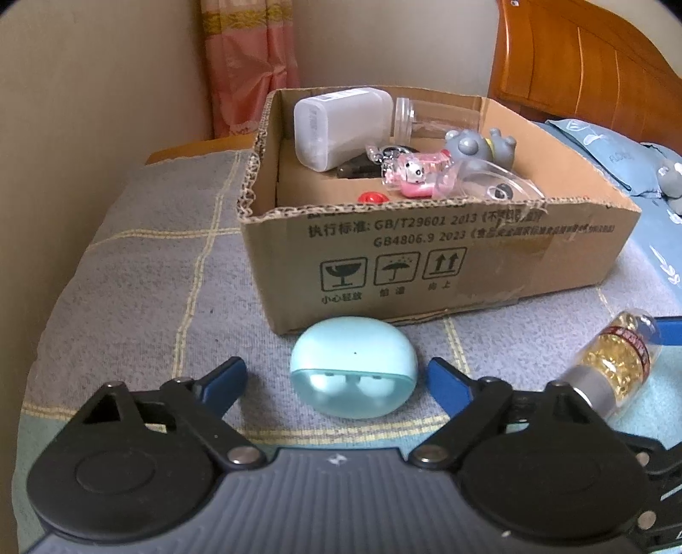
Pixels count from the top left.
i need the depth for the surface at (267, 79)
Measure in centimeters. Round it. Approximately 65cm
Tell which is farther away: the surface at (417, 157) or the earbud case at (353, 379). The surface at (417, 157)
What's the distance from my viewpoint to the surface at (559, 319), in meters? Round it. Approximately 0.18m
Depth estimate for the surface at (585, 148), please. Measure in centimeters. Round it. Approximately 72cm
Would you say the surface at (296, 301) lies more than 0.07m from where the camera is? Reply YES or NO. YES
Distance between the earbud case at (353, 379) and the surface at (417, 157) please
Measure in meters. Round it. Approximately 0.17m
